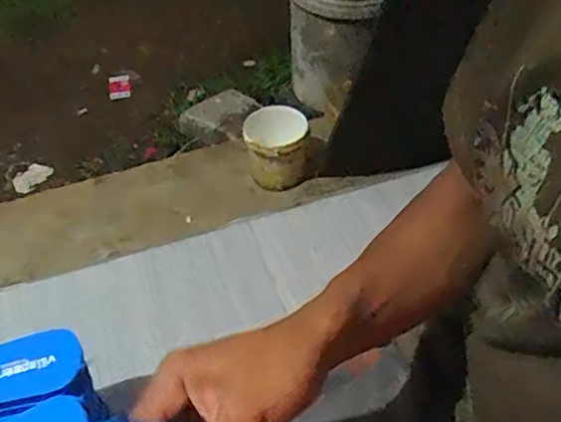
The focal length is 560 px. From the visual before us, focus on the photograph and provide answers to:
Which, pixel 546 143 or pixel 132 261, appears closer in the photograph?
pixel 546 143

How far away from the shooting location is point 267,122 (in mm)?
1058

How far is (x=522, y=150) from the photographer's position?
0.906 ft

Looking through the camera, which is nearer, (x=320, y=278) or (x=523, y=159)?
(x=523, y=159)

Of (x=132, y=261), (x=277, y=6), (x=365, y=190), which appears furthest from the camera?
(x=277, y=6)

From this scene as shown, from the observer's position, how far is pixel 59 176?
1.487 m

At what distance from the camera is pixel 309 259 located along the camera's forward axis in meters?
0.902

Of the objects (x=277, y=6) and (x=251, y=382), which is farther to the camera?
(x=277, y=6)

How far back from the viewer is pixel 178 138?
1.497m

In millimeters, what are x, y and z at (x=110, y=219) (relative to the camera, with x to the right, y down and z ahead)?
(-321, 16, 1055)

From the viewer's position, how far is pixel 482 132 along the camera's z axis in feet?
1.005

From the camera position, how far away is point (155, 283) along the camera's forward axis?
846mm

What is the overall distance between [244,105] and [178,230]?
21.20 inches

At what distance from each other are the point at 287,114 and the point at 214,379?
0.831 m

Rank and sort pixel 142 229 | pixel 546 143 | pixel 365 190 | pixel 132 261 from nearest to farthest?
pixel 546 143 < pixel 132 261 < pixel 365 190 < pixel 142 229

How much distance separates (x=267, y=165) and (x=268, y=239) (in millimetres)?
185

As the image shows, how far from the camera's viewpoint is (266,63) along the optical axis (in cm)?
156.5

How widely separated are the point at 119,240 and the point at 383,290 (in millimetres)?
796

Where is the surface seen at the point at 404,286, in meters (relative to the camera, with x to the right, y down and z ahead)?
(0.075, 0.045, 0.337)

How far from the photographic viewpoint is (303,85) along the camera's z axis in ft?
4.798

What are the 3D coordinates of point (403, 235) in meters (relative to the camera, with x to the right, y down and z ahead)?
(0.082, 0.016, 0.371)

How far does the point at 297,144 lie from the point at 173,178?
280 mm

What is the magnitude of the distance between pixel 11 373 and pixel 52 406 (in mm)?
57
